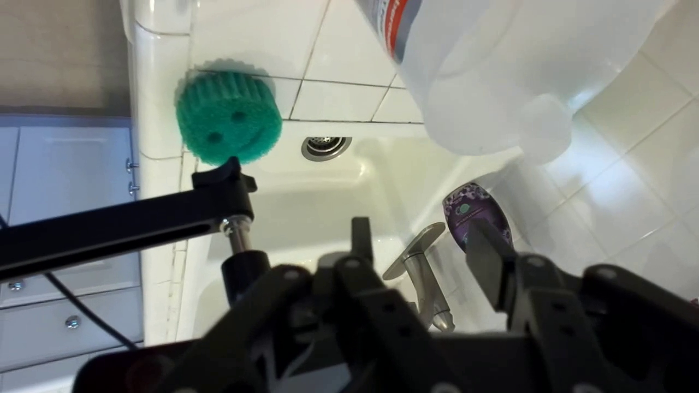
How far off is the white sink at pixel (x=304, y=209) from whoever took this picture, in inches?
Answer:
I'd say 35.7 in.
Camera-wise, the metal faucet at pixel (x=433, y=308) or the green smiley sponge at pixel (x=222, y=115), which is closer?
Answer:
The green smiley sponge is closest.
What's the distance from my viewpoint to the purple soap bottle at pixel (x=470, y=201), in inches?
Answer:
Its depth is about 29.4 in.
